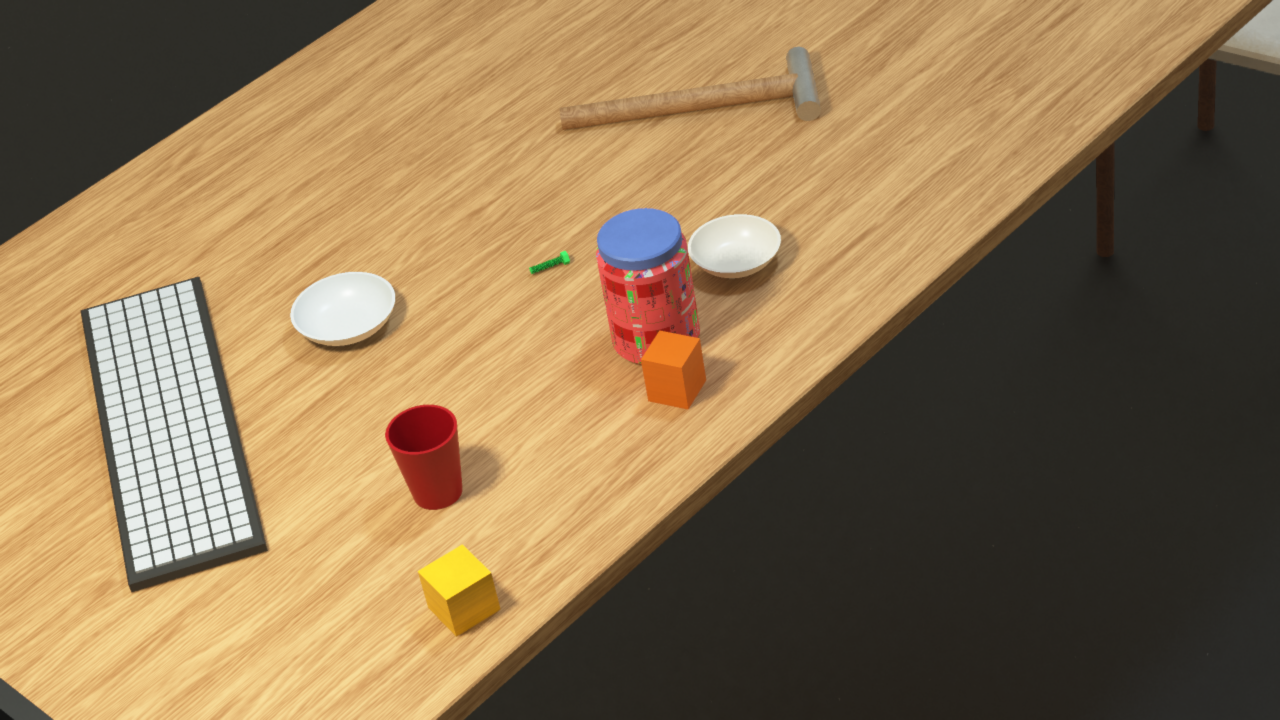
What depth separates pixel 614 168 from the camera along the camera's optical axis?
2.518 m

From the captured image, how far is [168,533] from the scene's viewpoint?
215.1 cm

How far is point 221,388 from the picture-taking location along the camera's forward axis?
2302 mm

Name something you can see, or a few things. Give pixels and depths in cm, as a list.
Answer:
- bolt (551, 262): 239.2 cm

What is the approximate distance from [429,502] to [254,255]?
48.1cm

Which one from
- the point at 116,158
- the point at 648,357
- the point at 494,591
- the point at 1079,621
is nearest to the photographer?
the point at 494,591

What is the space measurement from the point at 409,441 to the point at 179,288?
0.422 meters

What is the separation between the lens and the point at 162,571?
2.114 meters

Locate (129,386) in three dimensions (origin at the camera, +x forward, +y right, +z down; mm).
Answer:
(2319, -517, 27)

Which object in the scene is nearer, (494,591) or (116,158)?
(494,591)

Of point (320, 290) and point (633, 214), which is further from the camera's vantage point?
point (320, 290)

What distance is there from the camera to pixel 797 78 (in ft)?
8.392

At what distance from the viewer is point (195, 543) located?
2.131 meters

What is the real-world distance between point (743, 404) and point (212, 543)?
518mm

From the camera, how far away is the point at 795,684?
122.55 inches

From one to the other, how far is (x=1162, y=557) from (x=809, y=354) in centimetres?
114.4

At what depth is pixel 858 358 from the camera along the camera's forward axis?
225.1 cm

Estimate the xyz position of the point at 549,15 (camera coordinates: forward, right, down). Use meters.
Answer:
(2.774, -0.110, -0.417)
